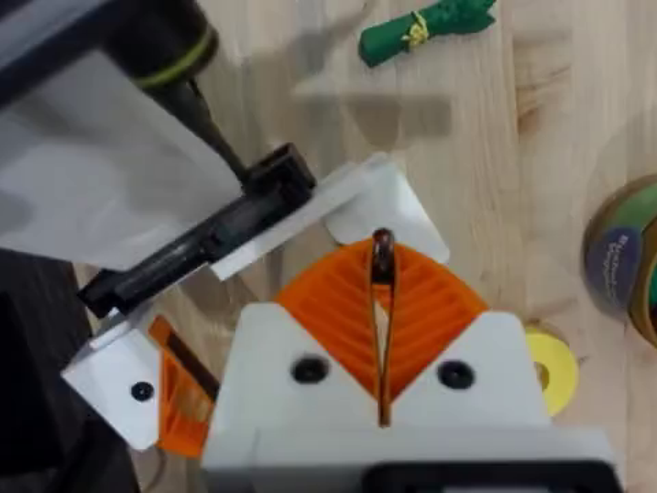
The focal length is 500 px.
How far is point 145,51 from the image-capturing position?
0.095 m

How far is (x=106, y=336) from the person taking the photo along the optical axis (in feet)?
0.762

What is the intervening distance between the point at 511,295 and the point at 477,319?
29.0 centimetres

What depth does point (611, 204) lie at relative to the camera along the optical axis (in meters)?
0.400

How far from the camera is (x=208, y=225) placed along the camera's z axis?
0.204 m

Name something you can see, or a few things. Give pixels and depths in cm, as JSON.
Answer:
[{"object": "white holder", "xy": [368, 195], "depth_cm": 21.5}, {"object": "bucket", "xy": [635, 260], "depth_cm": 32.9}, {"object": "thin dark screw", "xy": [382, 249], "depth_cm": 18.4}, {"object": "green vegetable", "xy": [423, 28], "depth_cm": 34.5}]

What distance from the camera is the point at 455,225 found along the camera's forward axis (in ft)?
1.331

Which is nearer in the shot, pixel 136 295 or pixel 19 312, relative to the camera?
pixel 136 295

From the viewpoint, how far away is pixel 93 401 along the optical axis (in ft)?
0.775

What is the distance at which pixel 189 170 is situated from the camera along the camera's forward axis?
0.548 feet

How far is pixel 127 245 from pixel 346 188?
0.084 meters

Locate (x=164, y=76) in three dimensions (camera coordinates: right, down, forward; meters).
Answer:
(-0.032, -0.033, 0.100)

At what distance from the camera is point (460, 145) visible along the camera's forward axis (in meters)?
0.389

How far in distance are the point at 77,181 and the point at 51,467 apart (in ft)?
5.085

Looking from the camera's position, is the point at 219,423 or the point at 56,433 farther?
the point at 56,433

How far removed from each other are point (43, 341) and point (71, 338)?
66 mm

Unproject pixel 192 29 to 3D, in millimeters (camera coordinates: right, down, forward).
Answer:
(-26, -42, 97)
